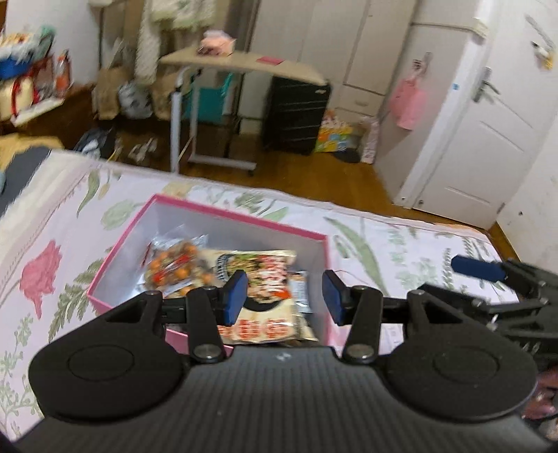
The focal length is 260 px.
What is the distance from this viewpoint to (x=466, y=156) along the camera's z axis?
4.158 ft

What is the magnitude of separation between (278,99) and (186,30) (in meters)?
0.727

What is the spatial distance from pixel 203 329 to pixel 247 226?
1.101 feet

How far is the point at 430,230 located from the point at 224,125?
4.169 ft

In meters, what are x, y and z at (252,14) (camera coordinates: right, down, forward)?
(-0.175, -1.186, 1.203)

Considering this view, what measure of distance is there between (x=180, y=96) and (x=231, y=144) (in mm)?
811

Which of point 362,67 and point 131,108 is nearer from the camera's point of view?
point 131,108

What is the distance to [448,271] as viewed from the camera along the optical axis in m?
0.537

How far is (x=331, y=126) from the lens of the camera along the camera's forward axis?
68.34 inches

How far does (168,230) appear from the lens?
0.423 m

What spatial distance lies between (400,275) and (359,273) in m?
0.101

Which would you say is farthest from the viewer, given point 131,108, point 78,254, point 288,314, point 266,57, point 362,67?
point 362,67

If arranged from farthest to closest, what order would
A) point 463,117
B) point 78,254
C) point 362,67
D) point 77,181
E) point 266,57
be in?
point 362,67 > point 463,117 > point 266,57 > point 77,181 > point 78,254

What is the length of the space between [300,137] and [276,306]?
1.477 meters

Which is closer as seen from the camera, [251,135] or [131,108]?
[131,108]

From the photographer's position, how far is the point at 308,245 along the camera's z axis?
418mm

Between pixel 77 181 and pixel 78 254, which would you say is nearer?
pixel 78 254

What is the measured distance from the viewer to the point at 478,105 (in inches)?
41.37

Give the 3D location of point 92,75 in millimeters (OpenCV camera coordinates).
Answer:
(-1222, -898, 1170)

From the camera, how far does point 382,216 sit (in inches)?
26.41

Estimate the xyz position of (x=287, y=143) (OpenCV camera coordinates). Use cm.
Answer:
(3.7, -46.7, 167.0)

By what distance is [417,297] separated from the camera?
0.087 meters

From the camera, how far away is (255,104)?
64.59 inches
